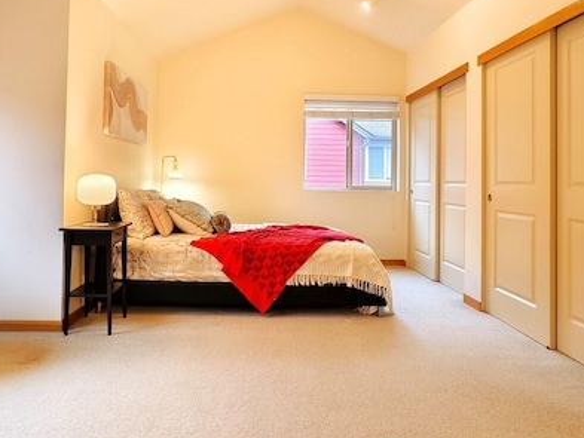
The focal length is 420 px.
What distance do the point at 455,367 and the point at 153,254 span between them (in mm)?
2187

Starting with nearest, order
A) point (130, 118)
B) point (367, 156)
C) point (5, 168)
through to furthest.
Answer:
1. point (5, 168)
2. point (130, 118)
3. point (367, 156)

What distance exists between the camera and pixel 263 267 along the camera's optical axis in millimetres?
3294

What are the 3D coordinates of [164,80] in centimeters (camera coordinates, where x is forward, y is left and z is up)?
(499, 161, 175)

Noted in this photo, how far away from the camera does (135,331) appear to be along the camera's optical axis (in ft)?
9.42

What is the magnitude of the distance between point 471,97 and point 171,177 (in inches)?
131

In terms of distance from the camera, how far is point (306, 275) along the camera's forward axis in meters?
3.32

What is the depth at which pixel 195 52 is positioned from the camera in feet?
16.5

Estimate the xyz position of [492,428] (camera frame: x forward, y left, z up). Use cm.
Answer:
(191, -81, -84)

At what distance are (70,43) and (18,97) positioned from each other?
0.50m

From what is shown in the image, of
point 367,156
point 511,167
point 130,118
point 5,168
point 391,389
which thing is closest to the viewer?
point 391,389

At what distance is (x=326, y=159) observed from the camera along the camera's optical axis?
535cm

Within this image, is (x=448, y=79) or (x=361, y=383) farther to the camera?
(x=448, y=79)

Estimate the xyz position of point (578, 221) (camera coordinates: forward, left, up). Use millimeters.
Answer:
(2596, -1660, 3)

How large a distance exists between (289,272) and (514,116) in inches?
79.0

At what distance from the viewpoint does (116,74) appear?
11.2 feet

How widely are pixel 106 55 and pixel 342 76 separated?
2954 mm

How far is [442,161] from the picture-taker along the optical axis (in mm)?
4432

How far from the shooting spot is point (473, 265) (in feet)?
12.3

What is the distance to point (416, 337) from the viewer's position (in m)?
2.98

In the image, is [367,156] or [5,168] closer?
[5,168]

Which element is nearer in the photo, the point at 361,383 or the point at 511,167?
the point at 361,383

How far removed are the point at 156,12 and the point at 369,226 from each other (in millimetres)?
3476
